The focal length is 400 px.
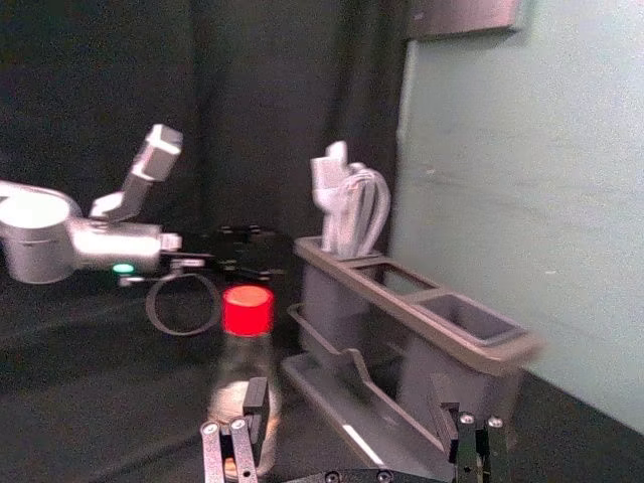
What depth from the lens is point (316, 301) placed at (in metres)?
0.403

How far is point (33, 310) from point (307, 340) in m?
0.387

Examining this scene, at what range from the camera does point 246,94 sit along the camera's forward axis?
86.9 centimetres

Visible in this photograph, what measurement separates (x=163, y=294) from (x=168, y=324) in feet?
0.288

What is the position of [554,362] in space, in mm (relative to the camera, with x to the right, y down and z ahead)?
(456, 235, 768)

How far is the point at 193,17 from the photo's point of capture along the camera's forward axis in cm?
77.0

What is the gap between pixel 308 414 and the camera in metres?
0.399

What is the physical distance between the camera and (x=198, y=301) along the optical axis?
0.587 meters

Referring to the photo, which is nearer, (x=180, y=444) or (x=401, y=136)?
(x=180, y=444)

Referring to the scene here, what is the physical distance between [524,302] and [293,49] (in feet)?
2.385

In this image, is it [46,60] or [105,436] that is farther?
[46,60]

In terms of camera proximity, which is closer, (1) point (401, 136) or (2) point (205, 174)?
(2) point (205, 174)

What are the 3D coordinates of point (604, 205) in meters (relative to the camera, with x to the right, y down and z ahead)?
(0.483, -0.063, 0.670)

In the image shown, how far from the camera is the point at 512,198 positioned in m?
0.795

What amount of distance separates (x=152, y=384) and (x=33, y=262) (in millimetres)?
176

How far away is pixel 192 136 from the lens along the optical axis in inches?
33.16

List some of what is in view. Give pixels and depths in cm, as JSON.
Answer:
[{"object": "bottle", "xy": [248, 348], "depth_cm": 25.0}]

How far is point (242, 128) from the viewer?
89.3 centimetres
